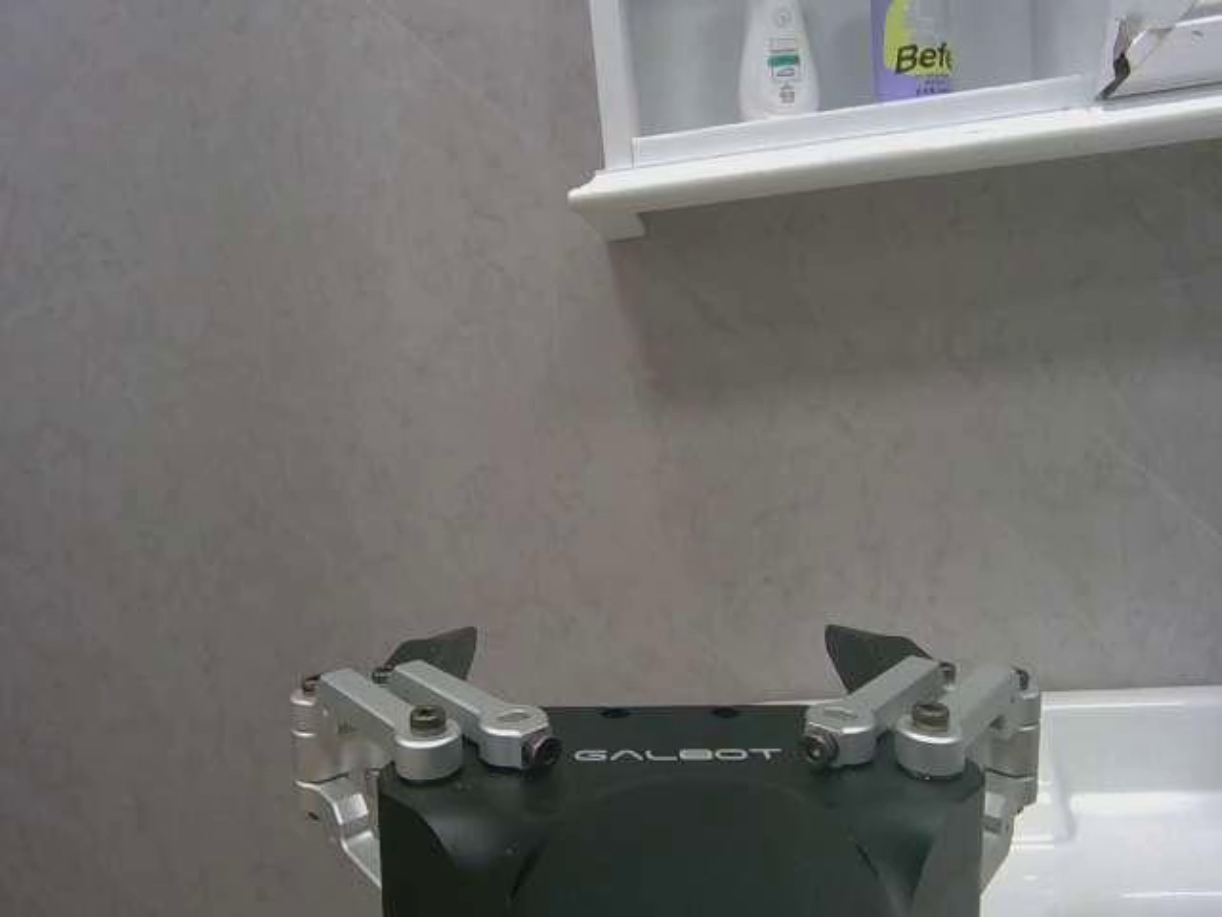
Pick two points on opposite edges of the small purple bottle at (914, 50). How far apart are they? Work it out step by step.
Actual size: about 4.4 cm
Edge pixels: (873, 50), (951, 50)
Apparent size = 951 - 873 = 78 px
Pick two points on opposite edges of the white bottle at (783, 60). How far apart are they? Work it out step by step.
Actual size: about 4.2 cm
Edge pixels: (741, 60), (812, 60)
Apparent size = 812 - 741 = 71 px
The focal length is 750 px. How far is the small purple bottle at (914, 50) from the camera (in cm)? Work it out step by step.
Distance from the camera = focal length * actual size / apparent size = 750 * 4.4 / 78 = 42.3 cm
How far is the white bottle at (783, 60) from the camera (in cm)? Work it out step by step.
Distance from the camera = focal length * actual size / apparent size = 750 * 4.2 / 71 = 44.4 cm
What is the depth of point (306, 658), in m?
0.64
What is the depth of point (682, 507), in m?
0.57
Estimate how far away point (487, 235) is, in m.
0.56
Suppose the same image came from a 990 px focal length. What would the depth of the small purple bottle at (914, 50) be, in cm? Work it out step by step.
Distance from the camera = focal length * actual size / apparent size = 990 * 4.4 / 78 = 55.8 cm
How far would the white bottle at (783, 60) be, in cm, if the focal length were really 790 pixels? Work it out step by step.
Distance from the camera = focal length * actual size / apparent size = 790 * 4.2 / 71 = 46.7 cm
